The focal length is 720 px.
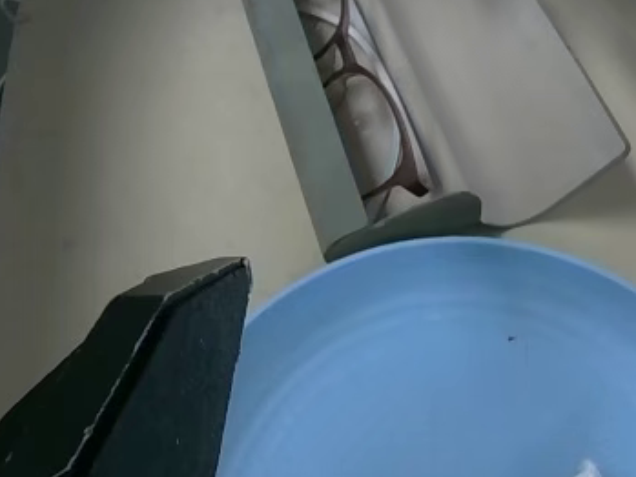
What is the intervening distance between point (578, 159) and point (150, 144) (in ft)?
0.526

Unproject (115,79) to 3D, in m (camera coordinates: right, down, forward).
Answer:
(-0.079, -0.063, 0.294)

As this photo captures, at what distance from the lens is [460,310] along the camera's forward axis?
0.744 ft

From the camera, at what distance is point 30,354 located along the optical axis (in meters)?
0.238

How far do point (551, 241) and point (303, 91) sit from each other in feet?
0.351

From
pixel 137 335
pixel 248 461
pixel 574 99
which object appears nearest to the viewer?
pixel 137 335

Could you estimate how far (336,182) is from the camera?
0.248m

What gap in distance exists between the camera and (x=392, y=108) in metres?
0.263

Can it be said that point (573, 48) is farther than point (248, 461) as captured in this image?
Yes

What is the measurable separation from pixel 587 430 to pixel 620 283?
47mm

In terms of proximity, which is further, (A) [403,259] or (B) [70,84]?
(B) [70,84]

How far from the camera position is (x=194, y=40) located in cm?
30.3

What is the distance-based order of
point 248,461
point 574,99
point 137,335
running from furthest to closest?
point 574,99, point 248,461, point 137,335

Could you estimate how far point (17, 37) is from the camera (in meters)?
0.308

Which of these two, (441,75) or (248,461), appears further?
(441,75)

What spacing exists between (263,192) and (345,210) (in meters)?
0.037

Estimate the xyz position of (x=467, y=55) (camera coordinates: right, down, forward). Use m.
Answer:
(0.062, -0.076, 0.291)

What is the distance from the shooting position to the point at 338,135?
0.255m

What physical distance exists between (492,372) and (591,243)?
66 mm

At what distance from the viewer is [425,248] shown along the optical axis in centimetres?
22.6

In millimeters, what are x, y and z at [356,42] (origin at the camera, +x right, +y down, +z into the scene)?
(15, -76, 278)

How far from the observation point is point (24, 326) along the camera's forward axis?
24.2cm

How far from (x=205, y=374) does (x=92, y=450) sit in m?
0.025
